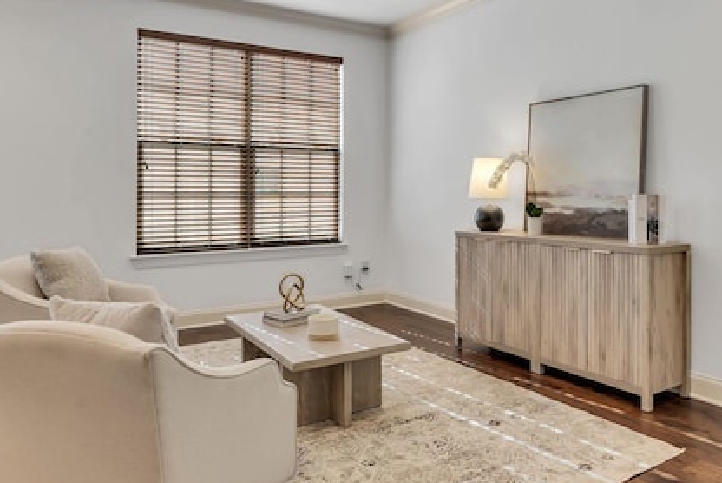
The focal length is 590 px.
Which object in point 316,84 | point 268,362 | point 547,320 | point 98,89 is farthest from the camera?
point 316,84

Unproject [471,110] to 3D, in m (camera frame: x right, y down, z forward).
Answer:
(0.94, -1.11, 4.89)

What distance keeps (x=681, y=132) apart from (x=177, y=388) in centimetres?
295

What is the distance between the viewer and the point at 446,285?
527 cm

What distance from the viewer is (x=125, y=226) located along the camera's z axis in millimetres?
4989

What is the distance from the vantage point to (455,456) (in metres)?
2.65

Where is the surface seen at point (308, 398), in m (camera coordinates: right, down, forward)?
(-0.25, 0.77, 3.05)

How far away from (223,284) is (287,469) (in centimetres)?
322

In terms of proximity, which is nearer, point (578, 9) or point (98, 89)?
point (578, 9)

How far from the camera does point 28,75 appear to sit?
4.57 meters

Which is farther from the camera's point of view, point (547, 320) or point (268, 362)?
point (547, 320)

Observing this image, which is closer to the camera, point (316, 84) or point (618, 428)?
point (618, 428)

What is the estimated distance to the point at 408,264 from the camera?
19.1 ft

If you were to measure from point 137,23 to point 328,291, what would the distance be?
2.88 metres

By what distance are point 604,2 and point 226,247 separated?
367 cm

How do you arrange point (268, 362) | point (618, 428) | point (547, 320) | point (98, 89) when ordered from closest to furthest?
point (268, 362), point (618, 428), point (547, 320), point (98, 89)

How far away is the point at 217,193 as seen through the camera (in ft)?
17.6

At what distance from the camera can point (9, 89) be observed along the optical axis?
4.52 metres

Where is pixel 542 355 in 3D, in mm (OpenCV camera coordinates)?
(1154, 717, 3730)

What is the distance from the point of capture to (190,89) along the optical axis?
516cm

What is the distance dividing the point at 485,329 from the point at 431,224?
1.52 metres

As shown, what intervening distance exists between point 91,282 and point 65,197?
2.03 m

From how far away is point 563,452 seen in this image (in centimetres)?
263
